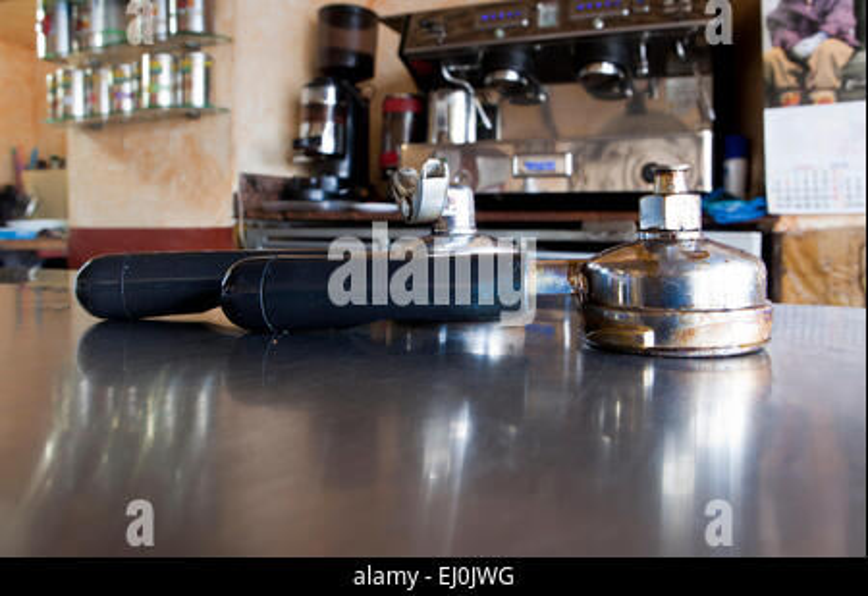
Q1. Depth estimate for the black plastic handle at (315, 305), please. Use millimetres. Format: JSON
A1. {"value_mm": 417}

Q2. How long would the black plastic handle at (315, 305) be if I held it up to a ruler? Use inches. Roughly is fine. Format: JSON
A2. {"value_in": 5}

